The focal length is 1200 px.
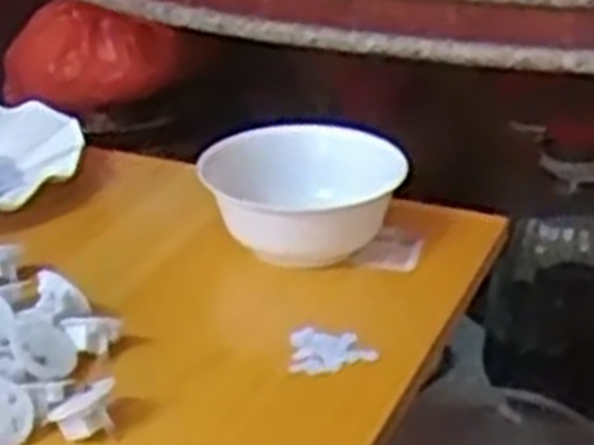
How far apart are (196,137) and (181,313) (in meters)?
0.694

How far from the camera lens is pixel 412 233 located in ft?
2.298

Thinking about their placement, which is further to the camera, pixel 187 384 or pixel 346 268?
pixel 346 268

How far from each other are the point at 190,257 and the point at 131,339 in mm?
97

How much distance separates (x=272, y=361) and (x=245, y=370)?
0.049ft

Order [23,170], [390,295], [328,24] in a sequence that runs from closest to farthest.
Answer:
[390,295] → [23,170] → [328,24]

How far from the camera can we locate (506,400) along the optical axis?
49.23 inches

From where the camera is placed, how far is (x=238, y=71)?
130.4cm

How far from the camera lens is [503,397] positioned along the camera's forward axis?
1.251 meters

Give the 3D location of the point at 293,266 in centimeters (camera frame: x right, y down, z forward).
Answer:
(-0.2, 2.4, 66.4)

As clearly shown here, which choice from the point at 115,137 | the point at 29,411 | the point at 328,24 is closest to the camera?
the point at 29,411

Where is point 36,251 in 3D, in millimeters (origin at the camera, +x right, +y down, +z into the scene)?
(-148, 17, 676)

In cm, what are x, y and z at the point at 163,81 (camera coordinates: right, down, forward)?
(-14.3, -15.0, 127.3)

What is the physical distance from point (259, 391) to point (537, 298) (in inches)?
29.03

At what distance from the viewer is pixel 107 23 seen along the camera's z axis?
1214mm

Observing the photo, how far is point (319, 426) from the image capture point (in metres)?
0.547

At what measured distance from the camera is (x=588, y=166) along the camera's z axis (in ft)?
3.828

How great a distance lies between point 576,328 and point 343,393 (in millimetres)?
745

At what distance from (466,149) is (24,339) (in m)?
0.885

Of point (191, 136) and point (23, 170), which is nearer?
point (23, 170)

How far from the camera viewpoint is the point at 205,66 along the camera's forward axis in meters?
1.292

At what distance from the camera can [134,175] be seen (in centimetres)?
78.1

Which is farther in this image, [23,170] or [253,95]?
[253,95]
